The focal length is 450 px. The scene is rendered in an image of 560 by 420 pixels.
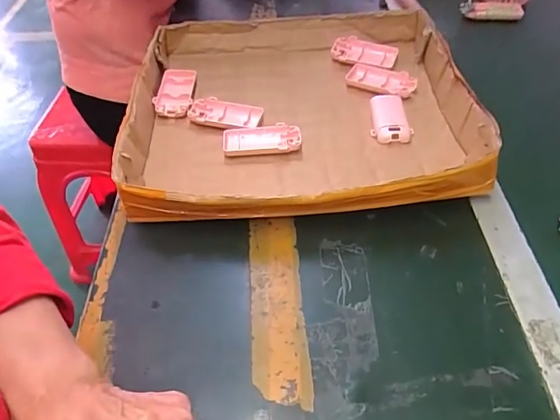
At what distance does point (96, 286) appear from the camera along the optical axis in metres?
0.431

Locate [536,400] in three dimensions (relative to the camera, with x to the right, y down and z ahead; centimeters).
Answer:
(20.5, 15.2, 34.8)

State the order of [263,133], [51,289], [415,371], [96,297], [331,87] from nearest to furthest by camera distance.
1. [51,289]
2. [415,371]
3. [96,297]
4. [263,133]
5. [331,87]

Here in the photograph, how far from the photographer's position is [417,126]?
58.3 cm

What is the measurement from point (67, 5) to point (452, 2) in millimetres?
670

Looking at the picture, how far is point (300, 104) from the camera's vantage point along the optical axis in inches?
24.77

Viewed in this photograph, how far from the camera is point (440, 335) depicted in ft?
1.279

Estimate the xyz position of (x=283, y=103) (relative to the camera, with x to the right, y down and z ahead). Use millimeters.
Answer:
(5, -146, 634)

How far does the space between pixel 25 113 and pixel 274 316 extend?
177.3cm

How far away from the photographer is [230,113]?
0.593m

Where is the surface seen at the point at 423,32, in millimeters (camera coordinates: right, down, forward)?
(196, -241, 634)

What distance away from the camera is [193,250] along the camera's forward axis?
0.468m

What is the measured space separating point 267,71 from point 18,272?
470 millimetres

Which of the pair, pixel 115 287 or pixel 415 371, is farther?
pixel 115 287

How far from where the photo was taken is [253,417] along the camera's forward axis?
1.135ft

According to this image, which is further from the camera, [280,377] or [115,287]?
[115,287]

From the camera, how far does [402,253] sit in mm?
455

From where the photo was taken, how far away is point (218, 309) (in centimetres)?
41.4

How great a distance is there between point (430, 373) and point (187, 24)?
54.5cm

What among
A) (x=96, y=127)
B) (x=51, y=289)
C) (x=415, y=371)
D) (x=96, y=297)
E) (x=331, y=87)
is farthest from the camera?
(x=96, y=127)

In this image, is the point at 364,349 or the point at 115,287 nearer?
the point at 364,349

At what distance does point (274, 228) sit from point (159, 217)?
121 millimetres

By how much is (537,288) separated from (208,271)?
1.032 feet
